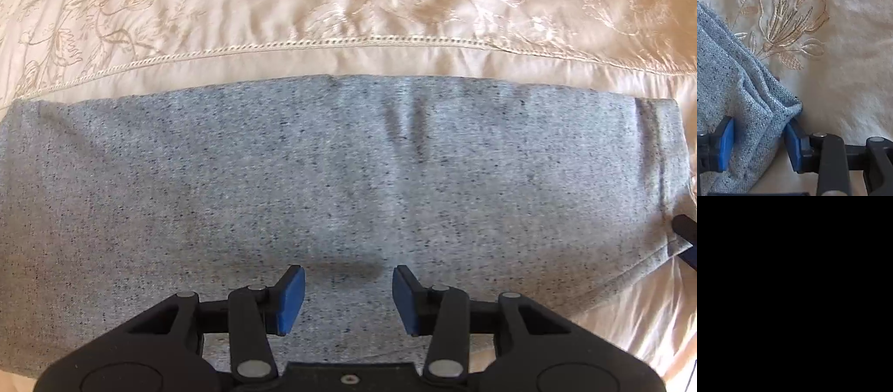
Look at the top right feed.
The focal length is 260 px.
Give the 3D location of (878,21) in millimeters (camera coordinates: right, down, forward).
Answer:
(44, -38, 125)

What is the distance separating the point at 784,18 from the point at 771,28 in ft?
0.044

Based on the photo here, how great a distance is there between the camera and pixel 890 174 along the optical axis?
0.070 metres

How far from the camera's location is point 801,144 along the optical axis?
0.105 meters

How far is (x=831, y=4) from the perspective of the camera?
142 millimetres

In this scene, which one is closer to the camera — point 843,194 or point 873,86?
point 843,194

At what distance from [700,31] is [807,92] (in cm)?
10.1

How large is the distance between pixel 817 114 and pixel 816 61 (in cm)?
3.1

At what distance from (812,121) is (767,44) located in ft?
0.206

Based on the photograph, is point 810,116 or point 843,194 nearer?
point 843,194

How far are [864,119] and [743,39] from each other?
110 mm

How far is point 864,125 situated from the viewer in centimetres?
13.3

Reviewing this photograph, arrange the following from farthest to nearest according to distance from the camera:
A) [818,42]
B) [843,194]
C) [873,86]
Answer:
[818,42], [873,86], [843,194]

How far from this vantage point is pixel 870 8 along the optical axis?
0.415ft

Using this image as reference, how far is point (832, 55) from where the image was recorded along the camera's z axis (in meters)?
0.144

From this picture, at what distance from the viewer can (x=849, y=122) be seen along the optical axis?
0.138 metres

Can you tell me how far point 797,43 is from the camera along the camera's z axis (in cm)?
16.2

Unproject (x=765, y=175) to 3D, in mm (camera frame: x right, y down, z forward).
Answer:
(-17, 48, 156)

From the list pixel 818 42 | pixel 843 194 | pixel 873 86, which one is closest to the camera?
pixel 843 194

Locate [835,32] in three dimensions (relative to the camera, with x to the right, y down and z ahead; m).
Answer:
(0.023, -0.036, 0.142)

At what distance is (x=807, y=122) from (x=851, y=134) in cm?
2.8

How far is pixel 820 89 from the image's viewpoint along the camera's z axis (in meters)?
0.150
